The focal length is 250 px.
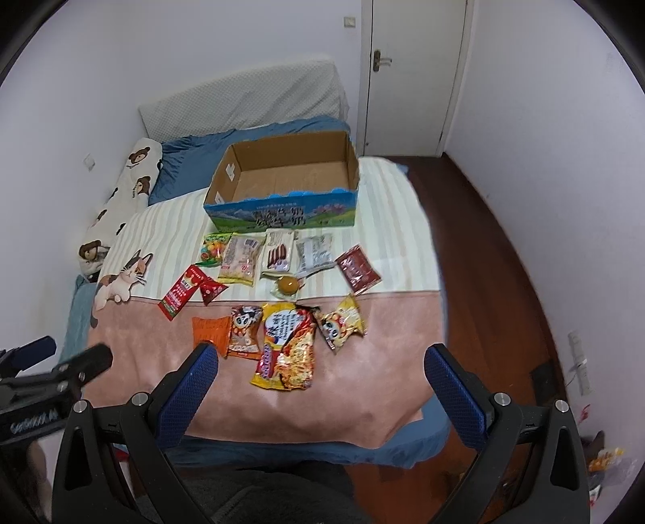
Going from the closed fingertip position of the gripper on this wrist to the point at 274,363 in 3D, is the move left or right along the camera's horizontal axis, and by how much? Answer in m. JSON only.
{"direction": "left", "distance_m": 0.085}

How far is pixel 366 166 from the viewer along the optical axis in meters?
0.671

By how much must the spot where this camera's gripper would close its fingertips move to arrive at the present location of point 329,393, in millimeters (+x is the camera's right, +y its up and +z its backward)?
(12, -175, -272)

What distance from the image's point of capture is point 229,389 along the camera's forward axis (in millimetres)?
407

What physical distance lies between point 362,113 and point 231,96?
1.023 metres

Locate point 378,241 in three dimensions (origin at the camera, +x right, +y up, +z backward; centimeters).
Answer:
(12.2, 6.9, -53.0)

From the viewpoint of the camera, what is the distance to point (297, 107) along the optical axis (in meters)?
1.488

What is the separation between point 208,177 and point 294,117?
817 mm

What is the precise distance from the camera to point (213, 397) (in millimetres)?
400

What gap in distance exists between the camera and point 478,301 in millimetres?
1309

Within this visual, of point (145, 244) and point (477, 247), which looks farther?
point (477, 247)

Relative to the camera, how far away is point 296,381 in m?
0.397

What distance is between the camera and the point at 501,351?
1132mm

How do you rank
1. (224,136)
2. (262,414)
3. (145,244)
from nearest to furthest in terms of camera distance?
(262,414)
(145,244)
(224,136)

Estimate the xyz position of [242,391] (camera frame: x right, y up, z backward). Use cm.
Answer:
(-15.0, -21.9, -40.6)

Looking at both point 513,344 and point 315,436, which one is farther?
point 513,344

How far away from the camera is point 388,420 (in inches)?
15.15

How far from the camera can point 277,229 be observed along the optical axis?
55.6cm

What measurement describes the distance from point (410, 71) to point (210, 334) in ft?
6.967

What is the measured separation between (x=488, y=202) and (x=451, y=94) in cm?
101.9

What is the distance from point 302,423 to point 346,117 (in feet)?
6.557

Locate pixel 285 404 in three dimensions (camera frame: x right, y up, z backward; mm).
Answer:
(-68, -236, -399)

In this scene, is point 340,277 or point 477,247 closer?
point 340,277

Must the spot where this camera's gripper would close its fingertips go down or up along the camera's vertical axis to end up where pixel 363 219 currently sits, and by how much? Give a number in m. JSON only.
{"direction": "up", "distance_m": 0.162}

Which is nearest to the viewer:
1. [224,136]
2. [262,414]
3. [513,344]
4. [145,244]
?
[262,414]

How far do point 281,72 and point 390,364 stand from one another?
5.816 feet

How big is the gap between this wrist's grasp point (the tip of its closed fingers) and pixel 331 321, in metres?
0.314
